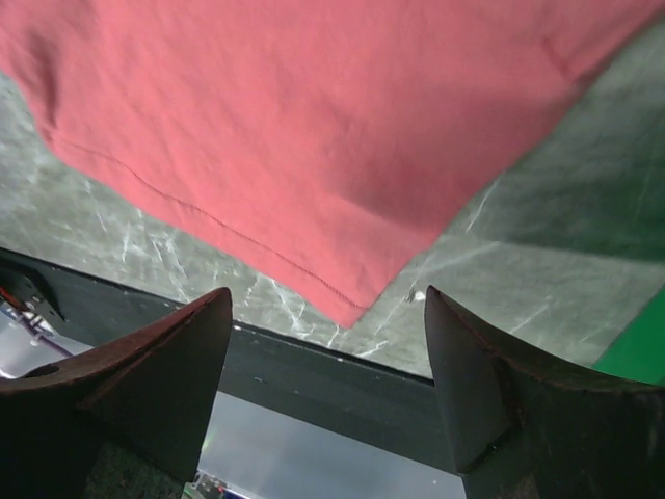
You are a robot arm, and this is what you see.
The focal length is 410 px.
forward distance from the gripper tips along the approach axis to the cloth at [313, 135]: 5.7 cm
